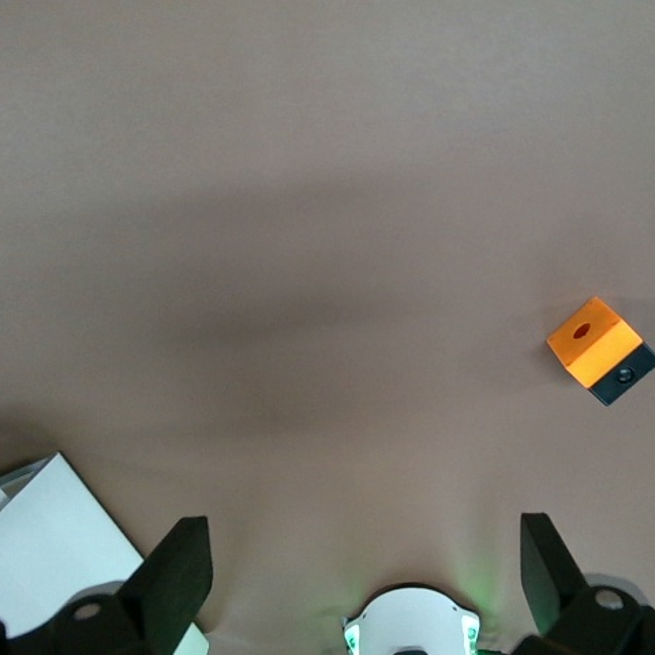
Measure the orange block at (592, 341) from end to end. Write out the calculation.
Real span ≈ 7.0 cm
Edge pixels: (565, 366), (620, 317)
Span in the image = √((620 − 565)² + (366 − 317)²) = 74 px
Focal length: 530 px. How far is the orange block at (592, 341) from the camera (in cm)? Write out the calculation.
Depth = focal length × real span ÷ span in the image = 530 × 7.0 ÷ 74 = 50.1 cm
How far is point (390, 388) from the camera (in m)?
0.607
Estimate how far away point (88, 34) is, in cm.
46.6
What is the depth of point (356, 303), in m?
0.567
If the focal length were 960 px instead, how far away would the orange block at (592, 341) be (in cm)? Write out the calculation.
Depth = focal length × real span ÷ span in the image = 960 × 7.0 ÷ 74 = 90.8 cm
